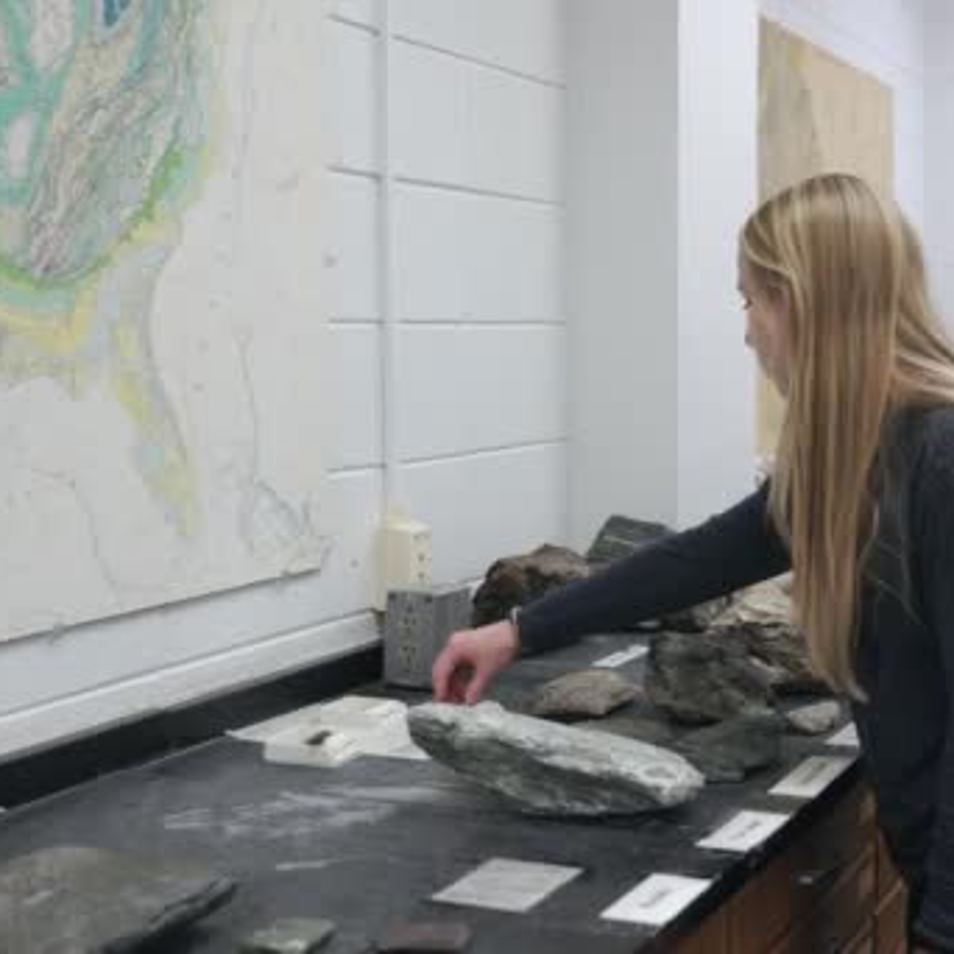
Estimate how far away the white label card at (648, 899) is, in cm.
154.4
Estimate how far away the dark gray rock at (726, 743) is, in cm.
203.7
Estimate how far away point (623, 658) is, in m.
2.688
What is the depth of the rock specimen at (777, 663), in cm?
247.9
